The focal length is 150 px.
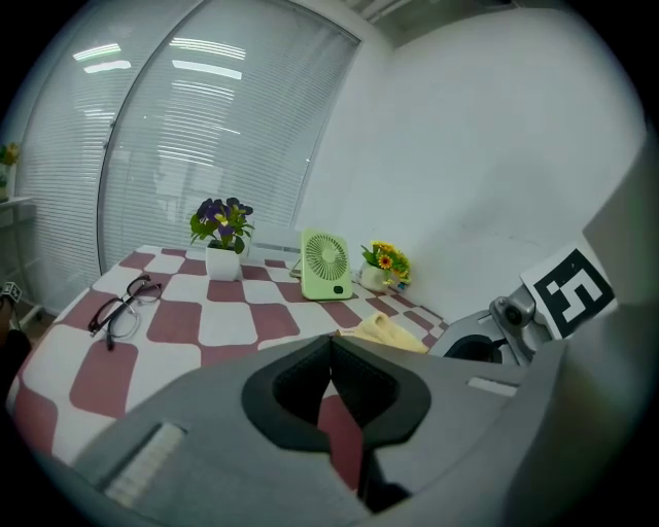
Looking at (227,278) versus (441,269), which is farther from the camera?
(441,269)

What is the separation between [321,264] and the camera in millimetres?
342

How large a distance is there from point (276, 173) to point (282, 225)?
0.275 meters

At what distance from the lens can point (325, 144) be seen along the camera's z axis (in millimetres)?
741

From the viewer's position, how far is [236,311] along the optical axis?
0.684ft

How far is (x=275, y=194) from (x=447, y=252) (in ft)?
2.598

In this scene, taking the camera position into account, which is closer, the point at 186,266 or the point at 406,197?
the point at 186,266

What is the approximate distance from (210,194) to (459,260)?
102.4cm

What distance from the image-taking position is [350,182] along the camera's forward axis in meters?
0.890

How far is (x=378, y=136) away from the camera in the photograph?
72.5 centimetres

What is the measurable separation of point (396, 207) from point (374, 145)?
453 millimetres

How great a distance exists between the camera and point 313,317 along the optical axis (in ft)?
0.851

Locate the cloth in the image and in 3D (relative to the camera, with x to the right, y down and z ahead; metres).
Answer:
(387,332), at (0.060, 0.073, 0.146)

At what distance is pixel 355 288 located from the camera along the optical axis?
46.5 cm

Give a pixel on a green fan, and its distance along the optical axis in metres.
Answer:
(326, 266), 0.349 metres

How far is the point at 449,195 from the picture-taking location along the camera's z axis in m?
0.435

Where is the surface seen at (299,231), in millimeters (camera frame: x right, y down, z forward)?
(-168, -175, 852)

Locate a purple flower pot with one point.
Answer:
(221, 242)

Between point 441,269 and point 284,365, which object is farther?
point 441,269

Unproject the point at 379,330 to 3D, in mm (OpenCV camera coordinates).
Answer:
(49, 67, 140)
